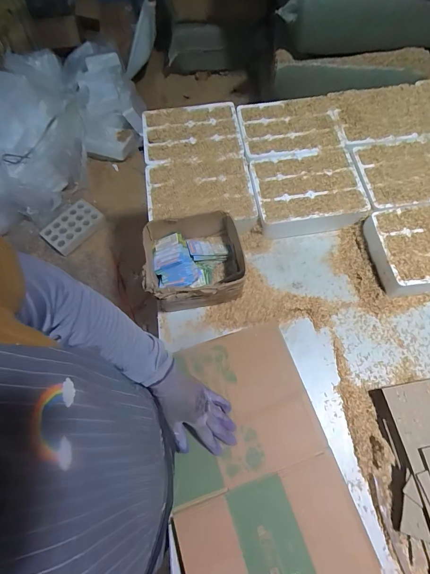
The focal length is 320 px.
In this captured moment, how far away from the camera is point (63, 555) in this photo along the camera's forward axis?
22.1cm

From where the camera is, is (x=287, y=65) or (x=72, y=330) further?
(x=287, y=65)

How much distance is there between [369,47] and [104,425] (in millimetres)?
1750

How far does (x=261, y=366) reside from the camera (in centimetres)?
62.4

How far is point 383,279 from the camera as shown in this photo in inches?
26.15

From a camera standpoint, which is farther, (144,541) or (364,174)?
(364,174)

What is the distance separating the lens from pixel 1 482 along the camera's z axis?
0.197 m

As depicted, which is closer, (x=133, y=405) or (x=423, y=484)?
(x=133, y=405)

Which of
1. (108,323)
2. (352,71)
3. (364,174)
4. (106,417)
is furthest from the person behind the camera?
(352,71)

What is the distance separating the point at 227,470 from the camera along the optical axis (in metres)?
0.542

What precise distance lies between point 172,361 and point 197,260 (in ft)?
0.773

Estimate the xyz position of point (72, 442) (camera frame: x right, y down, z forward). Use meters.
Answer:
(-0.117, 0.127, 0.262)

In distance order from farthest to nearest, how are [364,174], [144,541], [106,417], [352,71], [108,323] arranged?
[352,71] > [364,174] > [108,323] > [144,541] > [106,417]

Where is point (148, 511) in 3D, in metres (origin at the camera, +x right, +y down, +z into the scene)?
(-0.077, 0.260, 0.372)

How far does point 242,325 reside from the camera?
67.2 centimetres

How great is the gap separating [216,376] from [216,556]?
0.272m

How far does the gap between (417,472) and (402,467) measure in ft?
0.075

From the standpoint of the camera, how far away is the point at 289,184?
740 mm

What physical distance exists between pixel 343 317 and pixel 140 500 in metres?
0.514

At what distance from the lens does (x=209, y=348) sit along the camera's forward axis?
2.087ft

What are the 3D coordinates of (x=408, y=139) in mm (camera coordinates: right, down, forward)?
(471, -360, 783)

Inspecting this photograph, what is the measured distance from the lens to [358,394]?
618mm

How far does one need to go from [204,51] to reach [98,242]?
4.148ft
